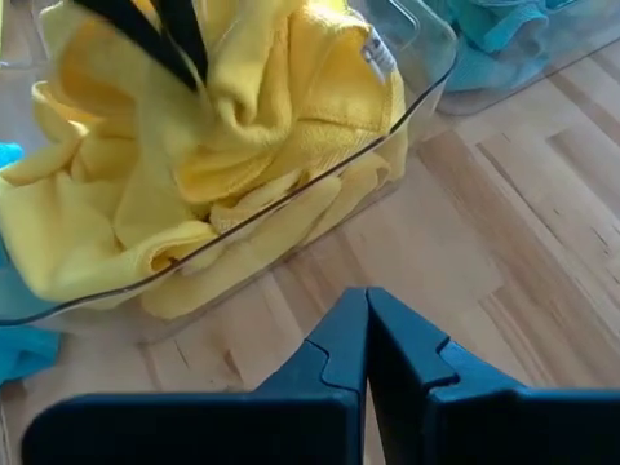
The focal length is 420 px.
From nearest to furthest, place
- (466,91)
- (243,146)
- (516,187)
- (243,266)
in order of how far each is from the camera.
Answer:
(243,146) < (243,266) < (516,187) < (466,91)

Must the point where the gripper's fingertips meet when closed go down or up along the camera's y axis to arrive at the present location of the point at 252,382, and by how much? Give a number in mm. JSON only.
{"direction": "down", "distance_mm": 70}

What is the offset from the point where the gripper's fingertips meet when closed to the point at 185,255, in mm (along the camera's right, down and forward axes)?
(-77, -8, 102)

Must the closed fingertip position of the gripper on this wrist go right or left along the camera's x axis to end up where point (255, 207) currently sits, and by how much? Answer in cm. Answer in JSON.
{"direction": "left", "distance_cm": 4.4}

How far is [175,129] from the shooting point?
195mm

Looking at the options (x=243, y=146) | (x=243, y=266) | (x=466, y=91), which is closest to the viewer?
(x=243, y=146)

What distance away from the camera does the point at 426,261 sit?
273 millimetres

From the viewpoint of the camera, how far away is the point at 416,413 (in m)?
0.06

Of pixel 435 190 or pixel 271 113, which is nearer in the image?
pixel 271 113

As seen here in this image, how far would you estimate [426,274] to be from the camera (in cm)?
26.9

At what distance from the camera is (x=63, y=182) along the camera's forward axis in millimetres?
243

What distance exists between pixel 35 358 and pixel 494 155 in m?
0.33

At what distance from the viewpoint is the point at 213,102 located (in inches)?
7.40

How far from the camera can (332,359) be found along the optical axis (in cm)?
6.7

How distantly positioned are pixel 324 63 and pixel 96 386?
22.8 cm

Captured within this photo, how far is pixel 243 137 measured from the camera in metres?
0.20

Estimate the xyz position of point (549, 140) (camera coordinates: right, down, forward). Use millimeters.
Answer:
(180, -70, 305)

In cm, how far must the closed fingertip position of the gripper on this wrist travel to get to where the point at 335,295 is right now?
16.1

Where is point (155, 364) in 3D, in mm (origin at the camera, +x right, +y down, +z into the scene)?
(-94, 81, 259)

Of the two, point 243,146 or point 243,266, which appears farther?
point 243,266

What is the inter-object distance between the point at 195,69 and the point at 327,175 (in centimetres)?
7.8

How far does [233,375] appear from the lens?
9.93 inches

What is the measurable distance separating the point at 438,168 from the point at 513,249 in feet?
0.26

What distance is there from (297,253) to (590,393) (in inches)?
9.77

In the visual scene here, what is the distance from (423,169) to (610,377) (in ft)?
0.57

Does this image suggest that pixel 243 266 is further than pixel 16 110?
No

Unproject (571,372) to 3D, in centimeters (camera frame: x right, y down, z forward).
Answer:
(15.3, 8.2, 23.6)
